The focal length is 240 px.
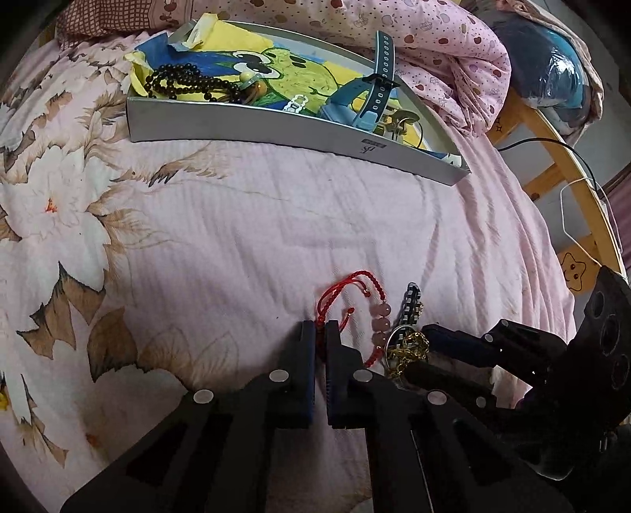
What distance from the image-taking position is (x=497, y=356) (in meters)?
0.11

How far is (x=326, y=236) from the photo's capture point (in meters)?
0.14

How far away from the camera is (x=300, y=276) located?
0.12 meters

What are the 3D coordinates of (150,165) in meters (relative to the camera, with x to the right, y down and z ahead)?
(-0.096, -0.058, 0.107)

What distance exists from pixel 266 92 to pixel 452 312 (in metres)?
0.25

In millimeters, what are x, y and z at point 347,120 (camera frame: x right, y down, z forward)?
(26, -122, 176)

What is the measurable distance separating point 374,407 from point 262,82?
0.23 meters

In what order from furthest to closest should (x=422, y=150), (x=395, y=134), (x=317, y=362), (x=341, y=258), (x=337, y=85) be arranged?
(x=337, y=85) > (x=395, y=134) > (x=422, y=150) > (x=341, y=258) > (x=317, y=362)

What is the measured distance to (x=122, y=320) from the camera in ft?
0.25

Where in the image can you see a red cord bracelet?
(357,304)

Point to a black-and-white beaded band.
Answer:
(410, 304)

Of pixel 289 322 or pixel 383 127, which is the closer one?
pixel 289 322

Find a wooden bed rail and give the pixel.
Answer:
[576, 189]

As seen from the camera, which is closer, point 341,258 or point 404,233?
point 341,258

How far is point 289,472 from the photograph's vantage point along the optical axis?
78 millimetres

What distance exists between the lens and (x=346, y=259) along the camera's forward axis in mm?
140

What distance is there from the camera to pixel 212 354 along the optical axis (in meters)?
0.09

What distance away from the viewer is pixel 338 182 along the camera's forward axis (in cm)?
16.6

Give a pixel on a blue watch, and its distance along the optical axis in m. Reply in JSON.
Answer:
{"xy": [379, 91], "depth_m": 0.144}

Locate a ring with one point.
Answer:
(408, 349)

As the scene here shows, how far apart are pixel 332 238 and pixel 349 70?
1.061ft

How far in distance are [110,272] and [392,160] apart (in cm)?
22.2

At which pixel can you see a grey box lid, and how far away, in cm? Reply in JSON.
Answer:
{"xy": [276, 132], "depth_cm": 14.5}
